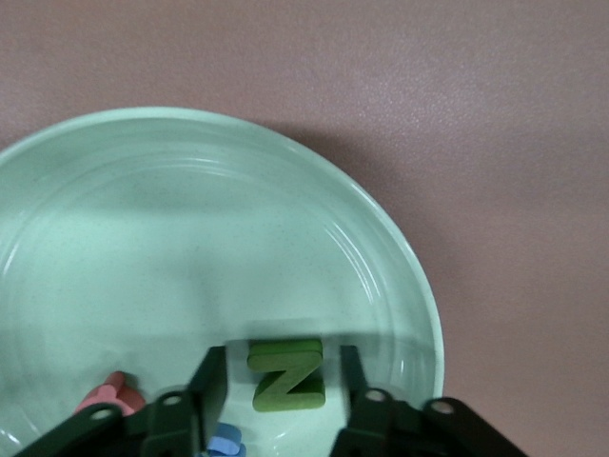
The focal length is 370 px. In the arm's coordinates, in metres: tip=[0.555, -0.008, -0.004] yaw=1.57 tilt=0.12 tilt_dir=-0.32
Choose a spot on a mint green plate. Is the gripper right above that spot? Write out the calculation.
Mint green plate: pixel (238, 239)
Spot straight below the gripper: (282, 364)
Gap right in the picture ≈ -0.016 m
Gap up in the picture ≈ 0.059 m
Picture right, in the arm's axes = (cos(yaw), sin(yaw)) = (cos(1.57), sin(1.57)) = (0.001, 1.000)
Picture up, in the arm's axes = (-sin(yaw), cos(yaw)) = (-1.000, 0.001)
Move = gap right * picture right + gap up * picture up = -0.016 * (0.001, 1.000) + 0.059 * (-1.000, 0.001) = (-0.059, -0.016) m
Goal = tip + move = (0.555, -0.008) + (-0.059, -0.016) = (0.496, -0.024) m
Length of the move = sqrt((-0.059)^2 + (-0.016)^2) = 0.061 m
Lined up (within 0.02 m)? 0.061 >= 0.02, so no
